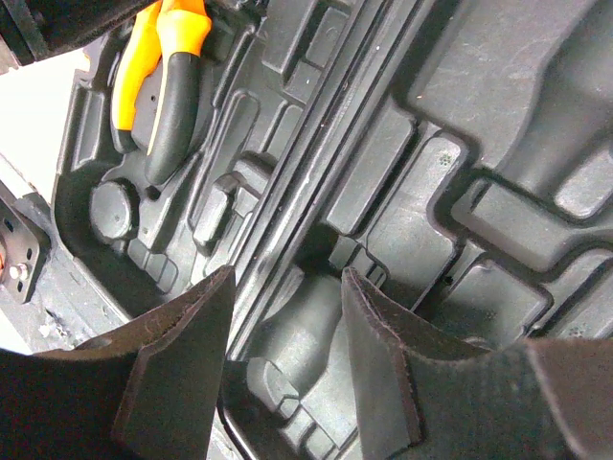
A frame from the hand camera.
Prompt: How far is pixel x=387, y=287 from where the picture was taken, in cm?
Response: around 13.9 centimetres

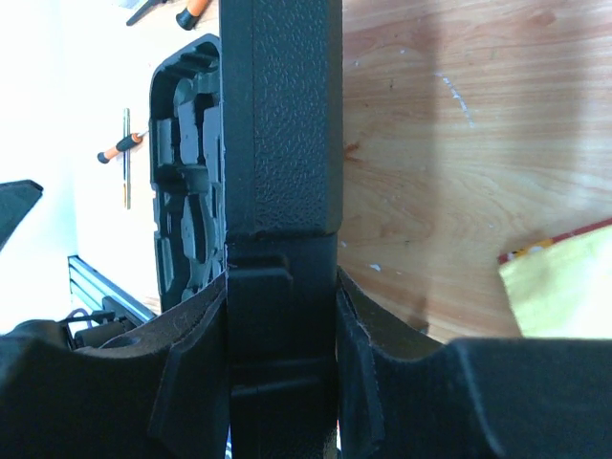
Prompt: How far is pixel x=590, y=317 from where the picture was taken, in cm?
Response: around 14.2 centimetres

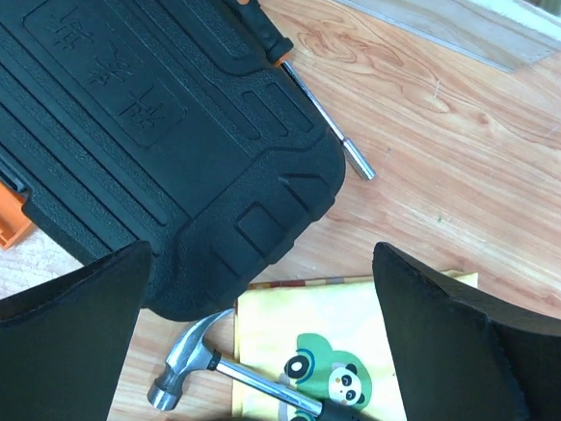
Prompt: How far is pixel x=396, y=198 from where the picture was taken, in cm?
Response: around 28.0 centimetres

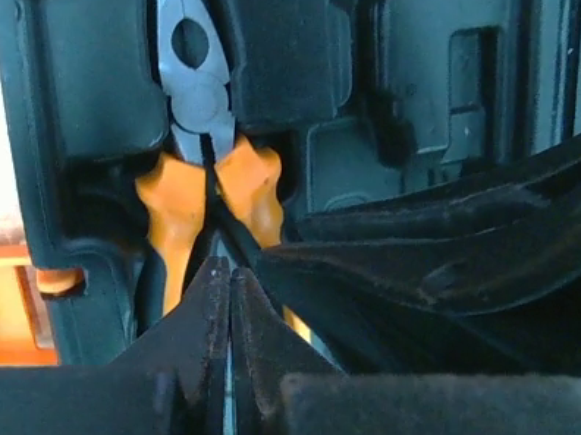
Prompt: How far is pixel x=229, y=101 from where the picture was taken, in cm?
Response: around 15.0 centimetres

